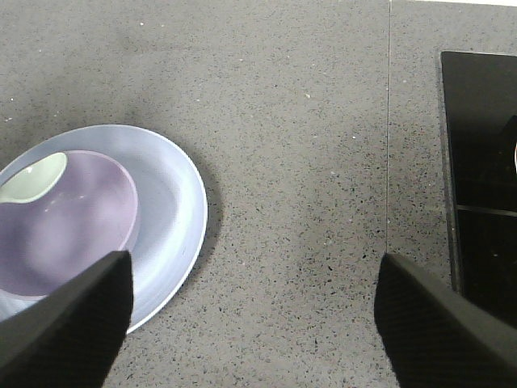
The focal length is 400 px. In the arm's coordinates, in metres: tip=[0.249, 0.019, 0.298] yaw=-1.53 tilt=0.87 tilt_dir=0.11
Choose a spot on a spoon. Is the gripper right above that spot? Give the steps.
Spoon: at (35, 181)
Going straight down, the gripper lands at: (275, 356)
Offset right in the picture ≈ -0.225 m
Offset up in the picture ≈ 0.147 m
Picture right, in the arm's axes = (cos(yaw), sin(yaw)) = (cos(-1.53), sin(-1.53)) = (0.041, -0.999)
Picture up, in the arm's axes = (-sin(yaw), cos(yaw)) = (0.999, 0.041)
Move = offset right · picture right + offset up · picture up = -0.225 · (0.041, -0.999) + 0.147 · (0.999, 0.041) = (0.138, 0.231) m
New position = tip + move = (0.249, 0.019) + (0.138, 0.231) = (0.387, 0.250) m
Length of the move = √(0.138² + 0.231²) = 0.269 m
Lined up (within 0.02 m)? 0.269 ≥ 0.02, so no
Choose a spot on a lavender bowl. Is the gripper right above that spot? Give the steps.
Lavender bowl: at (54, 234)
Going straight down, the gripper lands at: (275, 356)
Offset right in the picture ≈ -0.209 m
Offset up in the picture ≈ 0.104 m
Picture right, in the arm's axes = (cos(yaw), sin(yaw)) = (cos(-1.53), sin(-1.53)) = (0.041, -0.999)
Picture up, in the arm's axes = (-sin(yaw), cos(yaw)) = (0.999, 0.041)
Move = offset right · picture right + offset up · picture up = -0.209 · (0.041, -0.999) + 0.104 · (0.999, 0.041) = (0.095, 0.213) m
New position = tip + move = (0.249, 0.019) + (0.095, 0.213) = (0.344, 0.232) m
Length of the move = √(0.095² + 0.213²) = 0.233 m
Lined up (within 0.02 m)? 0.233 ≥ 0.02, so no
